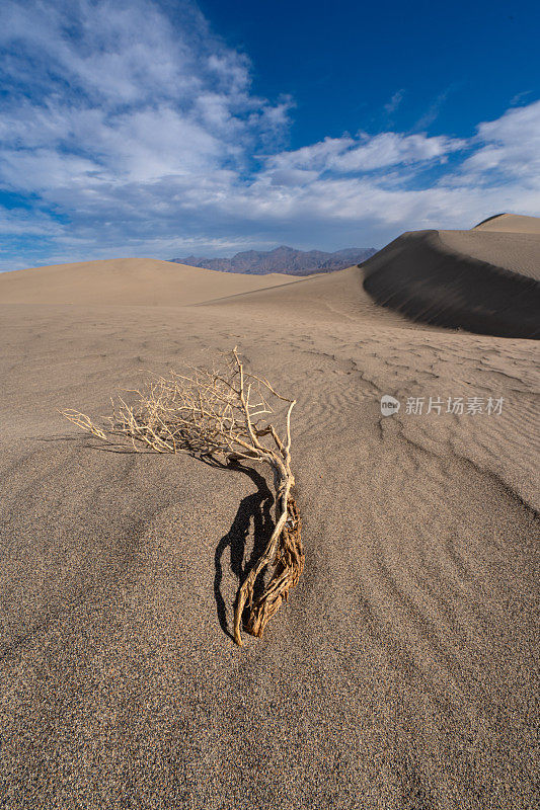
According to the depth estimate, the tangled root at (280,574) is 54.0 cm from the camera.
